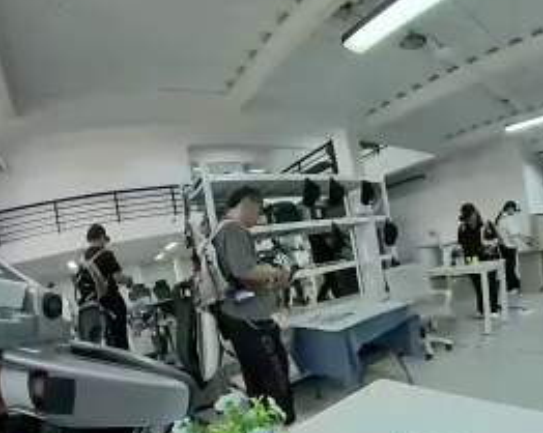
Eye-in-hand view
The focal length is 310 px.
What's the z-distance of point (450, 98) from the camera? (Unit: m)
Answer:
approximately 3.778 meters
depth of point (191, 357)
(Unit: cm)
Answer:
approximately 212.6 centimeters
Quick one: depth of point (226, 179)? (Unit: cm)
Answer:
approximately 251.3 centimeters
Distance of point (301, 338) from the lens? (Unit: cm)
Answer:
approximately 211.9 centimeters
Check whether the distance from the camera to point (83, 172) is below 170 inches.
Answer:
no
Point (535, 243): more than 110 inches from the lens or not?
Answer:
yes
